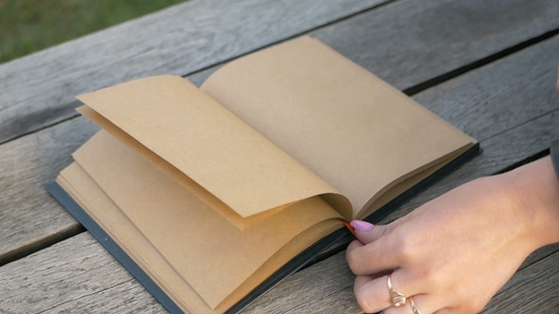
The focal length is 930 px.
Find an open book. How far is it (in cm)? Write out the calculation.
Location: (247, 172)
Endpoints: (77, 216), (439, 119)
Span in the image = sqrt((439 - 77)^2 + (216 - 119)^2) = 375 px
True span: about 23.0 cm
Depth = focal length * true span / span in the image = 930 * 23.0 / 375 = 57.0 cm
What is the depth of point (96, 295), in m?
0.545
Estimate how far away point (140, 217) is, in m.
0.562
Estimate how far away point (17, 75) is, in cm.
70.4
